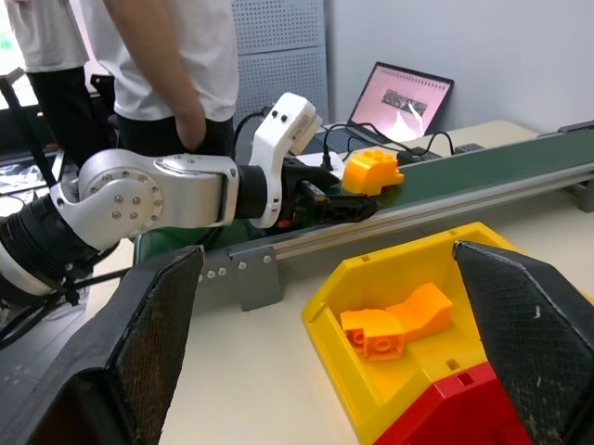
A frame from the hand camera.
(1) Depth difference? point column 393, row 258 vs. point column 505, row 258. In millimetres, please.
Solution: 224
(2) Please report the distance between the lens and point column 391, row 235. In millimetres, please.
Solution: 427
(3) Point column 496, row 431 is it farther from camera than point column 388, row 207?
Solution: No
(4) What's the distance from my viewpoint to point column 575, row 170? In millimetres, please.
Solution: 427
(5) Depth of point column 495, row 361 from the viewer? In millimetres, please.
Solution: 82
